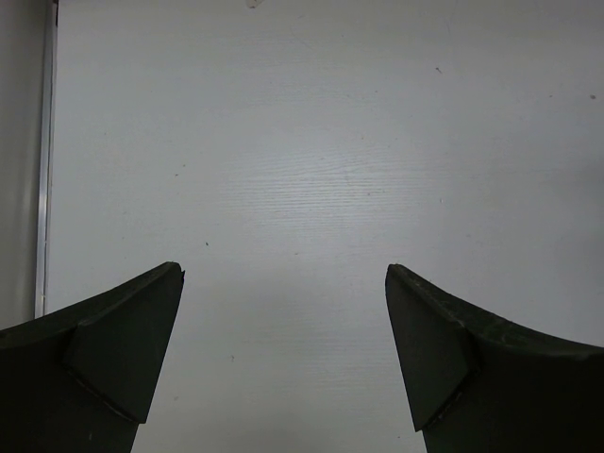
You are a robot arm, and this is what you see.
- What depth would a depth sensor at the camera report for the spot at pixel <319, 53>? Measure in cm. Roughly is fine. Answer in JSON.
- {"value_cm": 49}
- Can you tell me whether the spot at pixel <155, 346> or the spot at pixel <377, 176> is closer to the camera? Answer in JSON.
- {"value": "spot at pixel <155, 346>"}
- Which sits further from the lens, the spot at pixel <198, 240> or the spot at pixel <498, 394>? Answer in JSON.
- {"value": "spot at pixel <198, 240>"}
- depth from camera for the spot at pixel <162, 226>
Measure in cm. Roughly is fine. Answer in JSON.
- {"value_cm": 46}
- how about the spot at pixel <127, 175>, is it farther than 100 centimetres from the camera
Answer in JSON.
- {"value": false}
- How far are the spot at pixel <377, 176> and the spot at pixel <155, 346> from each other? Measure in cm. Roughly is fine. Answer in JSON.
- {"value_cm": 39}
- Using depth, how far is the spot at pixel <162, 226> from the spot at pixel <198, 240>? Measure in cm. Roughly is fine. Answer in JSON.
- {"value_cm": 5}
